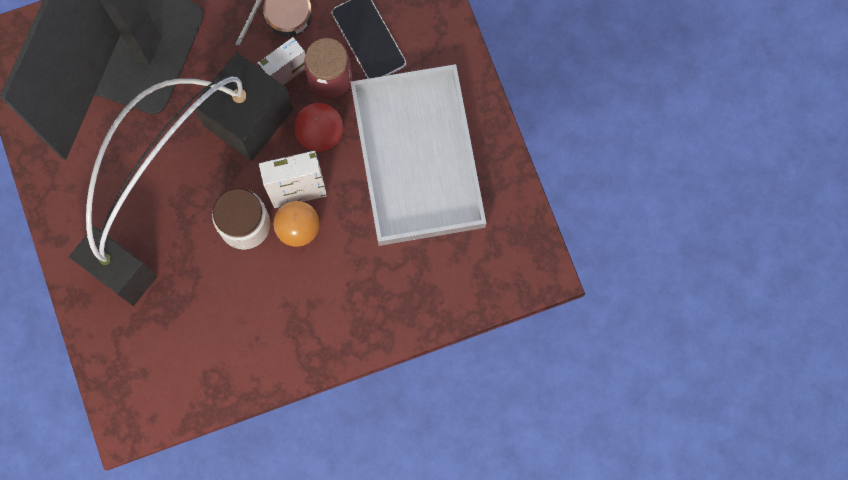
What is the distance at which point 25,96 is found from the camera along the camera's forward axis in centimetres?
187.7

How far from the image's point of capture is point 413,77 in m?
2.273

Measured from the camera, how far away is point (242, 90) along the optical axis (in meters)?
2.157

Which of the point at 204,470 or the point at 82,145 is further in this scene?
the point at 204,470

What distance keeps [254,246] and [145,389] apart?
30.3 cm

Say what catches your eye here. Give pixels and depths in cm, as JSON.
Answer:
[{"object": "tray", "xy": [418, 155], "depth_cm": 226.2}]

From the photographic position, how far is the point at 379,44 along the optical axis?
2300 millimetres

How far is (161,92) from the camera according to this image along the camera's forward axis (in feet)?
7.474

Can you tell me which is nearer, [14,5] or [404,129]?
[404,129]

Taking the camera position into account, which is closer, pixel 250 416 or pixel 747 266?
pixel 250 416

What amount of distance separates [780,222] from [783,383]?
36.8 centimetres

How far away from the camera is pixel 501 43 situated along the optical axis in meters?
3.032

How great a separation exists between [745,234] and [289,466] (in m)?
1.152

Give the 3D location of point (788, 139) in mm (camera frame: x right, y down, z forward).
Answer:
(844, -233, 2985)

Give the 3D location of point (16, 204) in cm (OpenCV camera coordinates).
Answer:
(-93.2, -8.1, 294.6)

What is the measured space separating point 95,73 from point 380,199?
0.522 meters

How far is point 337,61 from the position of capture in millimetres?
2190

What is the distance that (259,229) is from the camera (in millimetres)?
2156
